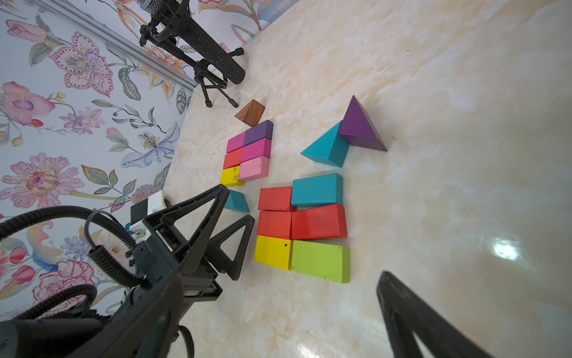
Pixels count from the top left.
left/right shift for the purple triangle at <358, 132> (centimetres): 7 right
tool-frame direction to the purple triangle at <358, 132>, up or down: up
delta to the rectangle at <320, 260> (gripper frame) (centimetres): 4 right, 7 down, 8 forward
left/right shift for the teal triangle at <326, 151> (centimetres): 5 right
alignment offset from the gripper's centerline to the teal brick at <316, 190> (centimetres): 4 right, 3 down
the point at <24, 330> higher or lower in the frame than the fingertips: lower
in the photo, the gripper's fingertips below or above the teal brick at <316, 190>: below
